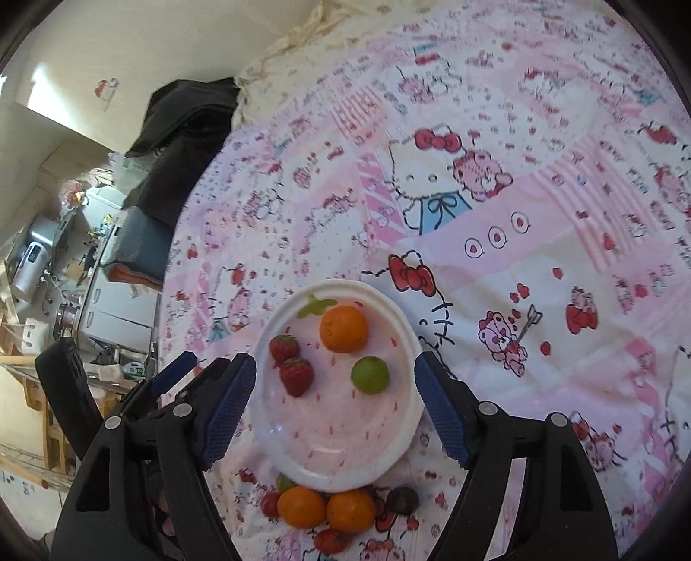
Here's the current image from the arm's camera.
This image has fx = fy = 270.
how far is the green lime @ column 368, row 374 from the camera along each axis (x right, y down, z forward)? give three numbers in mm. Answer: (26, 69, 201)
